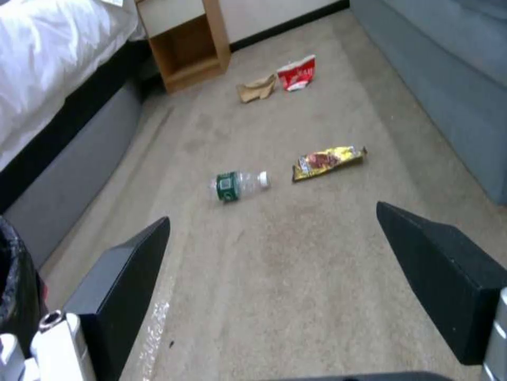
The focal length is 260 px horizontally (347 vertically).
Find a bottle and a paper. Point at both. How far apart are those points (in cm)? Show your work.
Bottle: pixel (240, 186), depth: about 76.4 cm
Paper: pixel (257, 88), depth: about 119.7 cm
Gap across the image: about 34.3 cm
Depth gap = 119.7 - 76.4 = 43.3 cm
Total distance = sqrt(gap across the image^2 + depth gap^2) = sqrt(34.3^2 + 43.3^2) = 55.2 cm
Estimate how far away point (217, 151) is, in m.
1.003
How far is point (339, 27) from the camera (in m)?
1.486
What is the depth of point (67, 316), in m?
0.069
